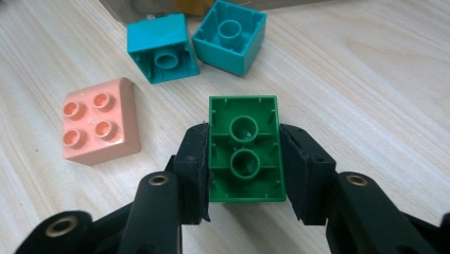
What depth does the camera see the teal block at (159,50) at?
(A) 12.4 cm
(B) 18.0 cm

A

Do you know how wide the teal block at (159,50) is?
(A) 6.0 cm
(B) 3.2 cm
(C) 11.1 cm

B

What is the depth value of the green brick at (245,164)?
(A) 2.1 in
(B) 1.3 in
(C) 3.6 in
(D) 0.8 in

C

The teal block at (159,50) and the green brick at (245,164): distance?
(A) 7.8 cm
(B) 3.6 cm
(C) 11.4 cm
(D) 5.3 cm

A

